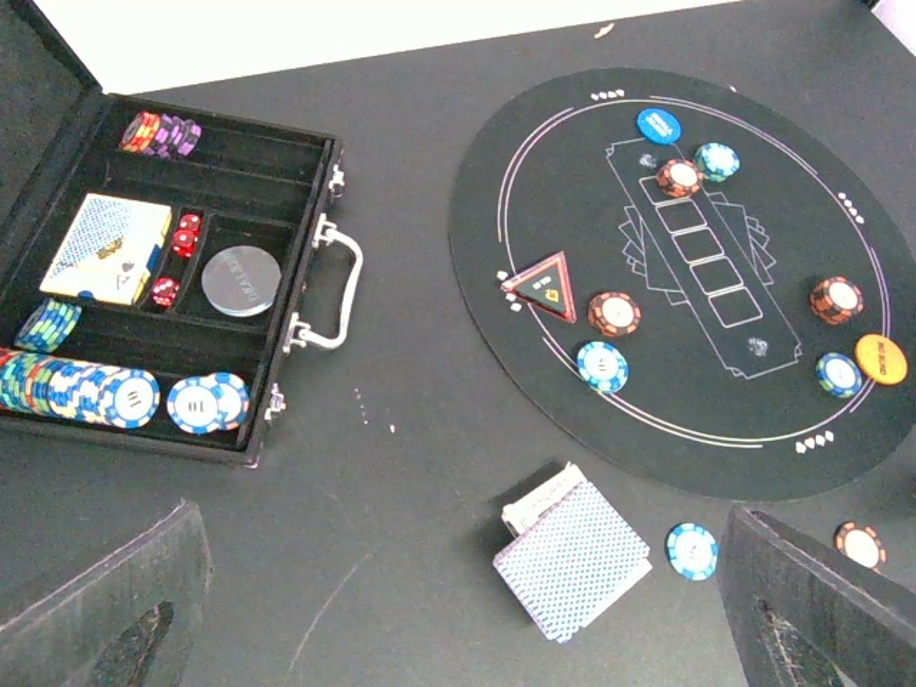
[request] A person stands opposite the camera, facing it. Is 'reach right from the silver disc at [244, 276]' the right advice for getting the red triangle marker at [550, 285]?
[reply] no
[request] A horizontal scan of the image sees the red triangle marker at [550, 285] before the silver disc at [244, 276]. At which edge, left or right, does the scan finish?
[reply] left
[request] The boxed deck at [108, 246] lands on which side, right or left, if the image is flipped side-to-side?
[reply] right
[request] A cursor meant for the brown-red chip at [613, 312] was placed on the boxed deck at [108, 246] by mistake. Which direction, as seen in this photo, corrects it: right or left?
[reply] right
